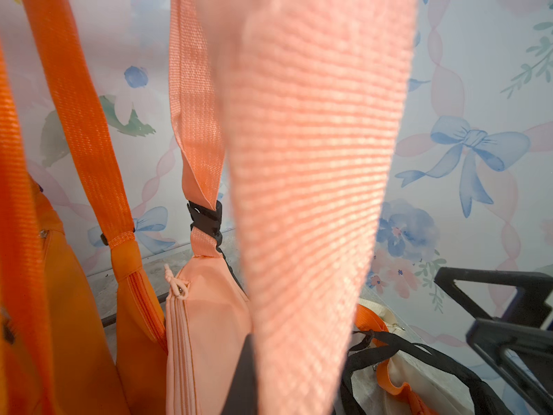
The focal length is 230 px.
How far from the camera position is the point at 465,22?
446 mm

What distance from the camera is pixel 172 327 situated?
254 millimetres

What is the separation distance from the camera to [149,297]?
0.809 ft

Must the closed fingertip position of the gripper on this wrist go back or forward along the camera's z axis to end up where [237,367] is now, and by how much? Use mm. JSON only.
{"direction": "back", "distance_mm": 22}

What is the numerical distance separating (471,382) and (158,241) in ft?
1.977

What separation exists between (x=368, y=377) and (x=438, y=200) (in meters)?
0.367

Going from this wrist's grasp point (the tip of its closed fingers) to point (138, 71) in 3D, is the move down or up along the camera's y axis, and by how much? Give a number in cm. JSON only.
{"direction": "up", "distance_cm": 23.1}

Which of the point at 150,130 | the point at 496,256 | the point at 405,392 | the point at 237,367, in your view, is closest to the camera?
the point at 237,367

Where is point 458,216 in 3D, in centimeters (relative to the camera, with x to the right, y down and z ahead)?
(37.2, 1.8, 50.7)

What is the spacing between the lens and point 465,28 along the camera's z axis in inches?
17.64

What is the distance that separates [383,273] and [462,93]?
41.7 cm

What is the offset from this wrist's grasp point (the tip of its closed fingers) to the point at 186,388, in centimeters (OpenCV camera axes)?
(-8.0, 11.2, 12.1)

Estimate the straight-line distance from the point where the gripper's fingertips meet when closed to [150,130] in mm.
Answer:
377

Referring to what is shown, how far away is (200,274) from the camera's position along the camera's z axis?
0.983 feet

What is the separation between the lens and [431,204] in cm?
53.9

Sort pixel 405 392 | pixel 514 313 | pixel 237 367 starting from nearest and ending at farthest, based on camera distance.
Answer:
pixel 237 367 < pixel 514 313 < pixel 405 392

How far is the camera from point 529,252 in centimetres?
44.3

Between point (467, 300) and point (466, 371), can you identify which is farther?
point (466, 371)

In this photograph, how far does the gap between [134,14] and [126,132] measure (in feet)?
0.476

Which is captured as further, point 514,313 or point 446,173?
point 446,173

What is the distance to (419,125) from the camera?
1.726 feet

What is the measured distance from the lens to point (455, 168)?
497 mm

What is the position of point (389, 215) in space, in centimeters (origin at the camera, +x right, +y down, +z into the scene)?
(28.2, 2.1, 61.2)

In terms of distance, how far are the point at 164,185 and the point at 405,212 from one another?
1.799 ft

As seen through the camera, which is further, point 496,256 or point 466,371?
point 496,256

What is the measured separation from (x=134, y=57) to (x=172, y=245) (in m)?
0.359

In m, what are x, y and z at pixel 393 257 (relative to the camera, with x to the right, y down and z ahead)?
(0.300, 0.121, 0.626)
